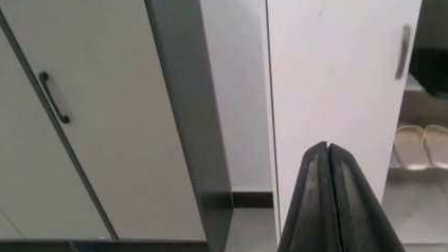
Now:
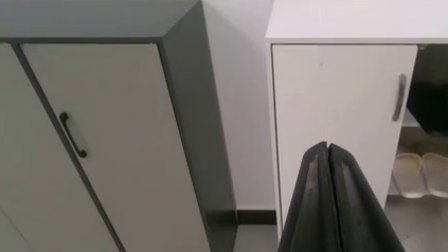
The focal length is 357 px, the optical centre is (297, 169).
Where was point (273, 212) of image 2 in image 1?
[270, 194]
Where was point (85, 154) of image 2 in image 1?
[68, 119]
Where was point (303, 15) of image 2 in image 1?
out of view
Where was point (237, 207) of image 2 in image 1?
[232, 188]
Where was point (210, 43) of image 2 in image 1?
[202, 9]
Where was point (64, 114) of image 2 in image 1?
[43, 74]
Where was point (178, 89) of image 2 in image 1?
[166, 45]
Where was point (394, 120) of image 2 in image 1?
[397, 78]
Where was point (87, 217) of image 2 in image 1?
[72, 192]
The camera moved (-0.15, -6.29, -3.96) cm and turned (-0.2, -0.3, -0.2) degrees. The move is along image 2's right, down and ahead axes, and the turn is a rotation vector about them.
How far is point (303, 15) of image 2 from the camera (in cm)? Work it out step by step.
In image 1: out of view, so can't triangulate
Depth by eye ≈ 62.0 cm
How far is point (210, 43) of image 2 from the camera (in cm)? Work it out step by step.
In image 1: (202, 9)
Lens distortion: small
Corrected for the turn = (202, 9) rotated by (0.2, 0.3, 0.2) degrees = (204, 7)
Parallax in y = 7 − 43 = -36 px
Pixels from centre = 7 − 169 = -162 px
Depth = (focal length × move down − pixels from centre × move ahead) / parallax = (357 × (-6.29) − (-162) × (-3.96)) / (-36) = (-2245.53 − 641.52) / (-36) = -2887.05 / (-36) = 80.2 cm
